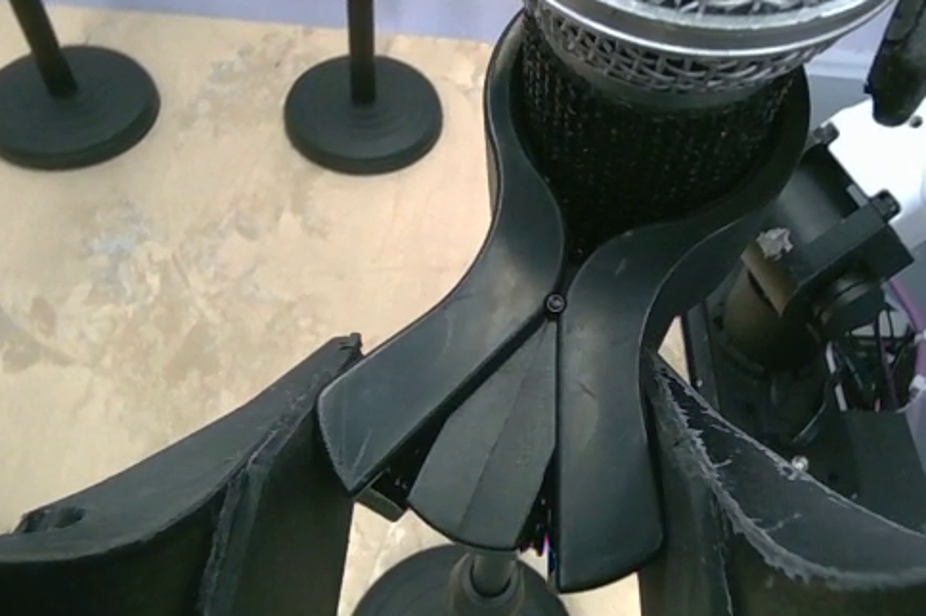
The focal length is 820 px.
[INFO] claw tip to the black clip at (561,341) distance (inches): 1.4
